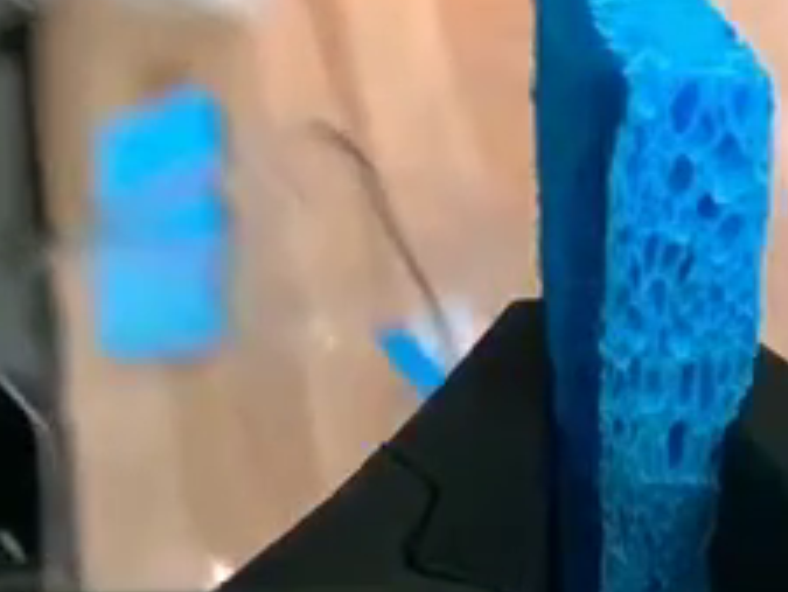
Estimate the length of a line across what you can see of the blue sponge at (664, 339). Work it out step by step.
True size ≈ 1.5 cm
Endpoints: (551, 339), (758, 339)
Size in the image = 758 - 551 = 207 px
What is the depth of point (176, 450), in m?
0.47
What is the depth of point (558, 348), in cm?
8.5
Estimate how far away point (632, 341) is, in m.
0.08
